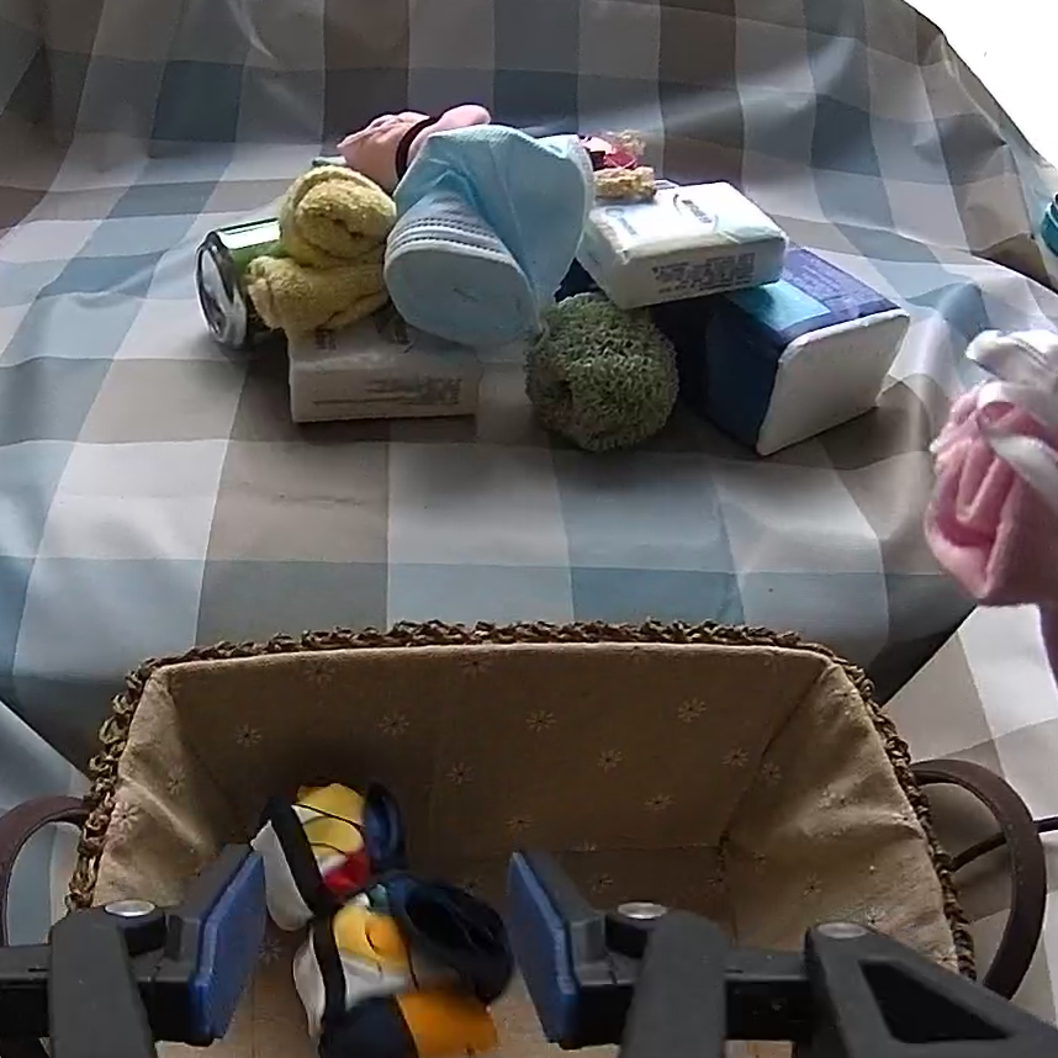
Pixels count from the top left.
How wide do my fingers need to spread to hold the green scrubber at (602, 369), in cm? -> 6.0 cm
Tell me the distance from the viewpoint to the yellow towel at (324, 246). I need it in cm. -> 32.7 cm
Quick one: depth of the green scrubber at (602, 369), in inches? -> 12.5 in
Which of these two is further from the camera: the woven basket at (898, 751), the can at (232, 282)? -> the can
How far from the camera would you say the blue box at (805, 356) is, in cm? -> 31.8 cm
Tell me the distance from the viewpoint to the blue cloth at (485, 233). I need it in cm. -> 30.2 cm
